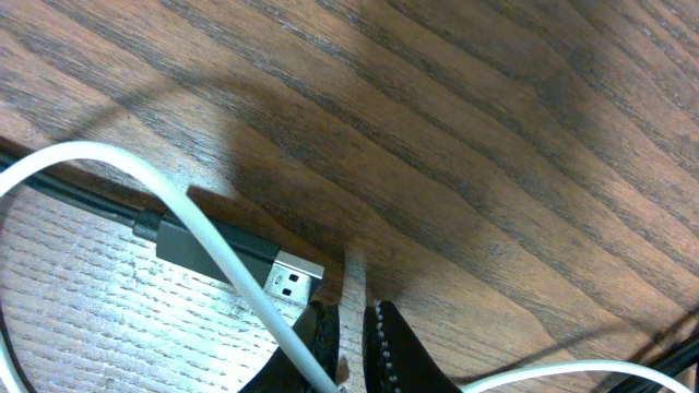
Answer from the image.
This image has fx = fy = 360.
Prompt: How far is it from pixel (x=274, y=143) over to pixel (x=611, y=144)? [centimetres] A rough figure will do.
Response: 9 cm

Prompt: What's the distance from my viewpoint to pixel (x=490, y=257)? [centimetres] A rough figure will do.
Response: 10 cm

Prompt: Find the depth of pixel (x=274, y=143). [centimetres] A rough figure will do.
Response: 9 cm

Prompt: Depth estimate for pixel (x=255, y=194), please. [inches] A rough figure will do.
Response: 4 in

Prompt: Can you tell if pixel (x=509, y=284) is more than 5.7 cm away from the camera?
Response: yep

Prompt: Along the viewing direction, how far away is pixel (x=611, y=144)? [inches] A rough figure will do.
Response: 4 in

